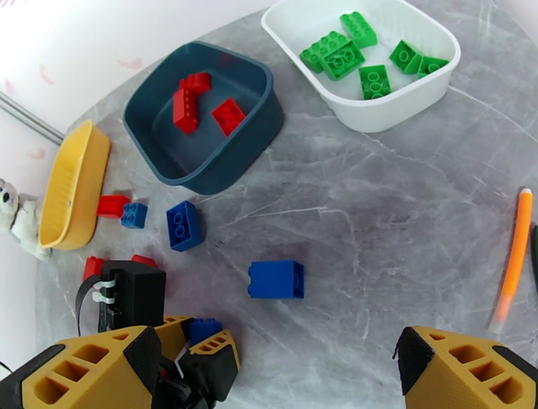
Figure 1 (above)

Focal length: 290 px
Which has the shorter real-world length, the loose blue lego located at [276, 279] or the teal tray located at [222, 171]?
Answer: the loose blue lego
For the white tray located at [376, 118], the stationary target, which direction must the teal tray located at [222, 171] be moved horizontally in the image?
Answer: right
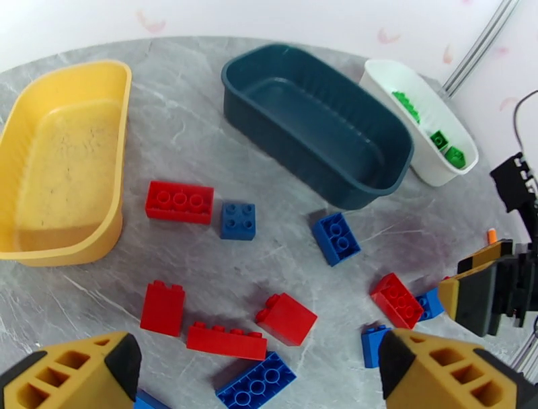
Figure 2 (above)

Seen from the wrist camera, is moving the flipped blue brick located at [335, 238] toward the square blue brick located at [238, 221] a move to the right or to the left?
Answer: left
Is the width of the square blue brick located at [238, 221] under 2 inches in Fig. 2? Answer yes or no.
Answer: yes
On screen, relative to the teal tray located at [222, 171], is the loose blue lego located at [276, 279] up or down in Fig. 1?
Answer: down
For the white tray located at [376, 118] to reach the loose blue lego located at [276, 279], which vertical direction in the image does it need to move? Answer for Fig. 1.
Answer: down
